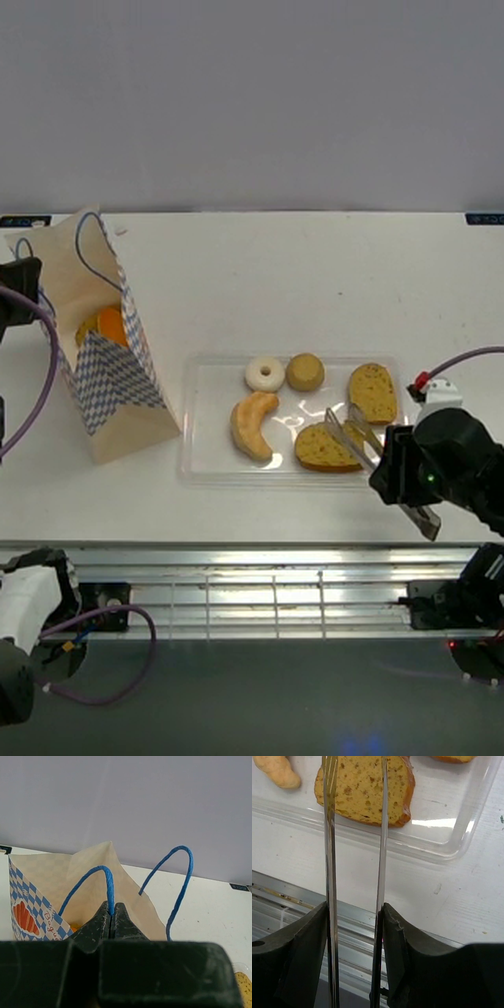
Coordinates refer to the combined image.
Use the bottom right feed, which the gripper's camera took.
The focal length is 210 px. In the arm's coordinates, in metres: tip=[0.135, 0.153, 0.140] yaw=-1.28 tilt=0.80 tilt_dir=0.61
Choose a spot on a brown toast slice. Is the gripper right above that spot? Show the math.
Brown toast slice: pixel (364, 782)
Where the gripper would land: (390, 884)
Error right in the image ≈ -0.027 m
Error up in the image ≈ 0.121 m
Image right, in the arm's axes = (cos(yaw), sin(yaw)) = (cos(-1.28), sin(-1.28)) = (0.287, -0.958)
Image up, in the arm's axes = (-sin(yaw), cos(yaw)) = (0.958, 0.287)
Move = error right × image right + error up × image up = -0.027 × (0.287, -0.958) + 0.121 × (0.958, 0.287) = (0.108, 0.061) m
New position = tip + move = (0.135, 0.153) + (0.108, 0.061) = (0.243, 0.214) m
Length of the move = √(0.108² + 0.061²) = 0.124 m
Lined up (within 0.02 m)? 0.124 ≥ 0.02, so no
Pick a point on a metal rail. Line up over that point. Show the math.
Metal rail: pixel (259, 898)
Where the gripper would land: (390, 884)
Error right in the image ≈ -0.224 m
Error up in the image ≈ -0.034 m
Image right, in the arm's axes = (cos(yaw), sin(yaw)) = (cos(-1.28), sin(-1.28)) = (0.287, -0.958)
Image up, in the arm's axes = (-sin(yaw), cos(yaw)) = (0.958, 0.287)
Move = error right × image right + error up × image up = -0.224 × (0.287, -0.958) + (-0.034) × (0.958, 0.287) = (-0.097, 0.205) m
New position = tip + move = (0.135, 0.153) + (-0.097, 0.205) = (0.038, 0.358) m
Length of the move = √((-0.097)² + 0.205²) = 0.227 m
Lined up to begin with (within 0.02 m)? 0.227 ≥ 0.02, so no
